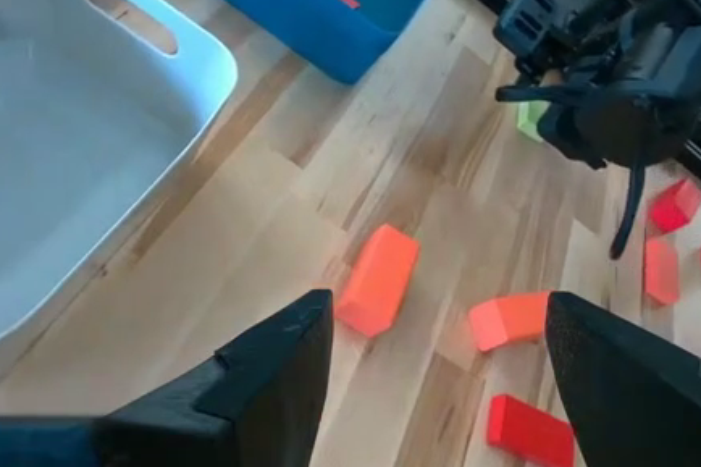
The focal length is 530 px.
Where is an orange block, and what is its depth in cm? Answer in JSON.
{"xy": [375, 288], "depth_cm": 30.8}
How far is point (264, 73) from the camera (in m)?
0.38
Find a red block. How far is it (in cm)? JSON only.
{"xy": [530, 432], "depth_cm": 33.4}
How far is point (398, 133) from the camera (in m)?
0.42
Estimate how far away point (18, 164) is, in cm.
26.6
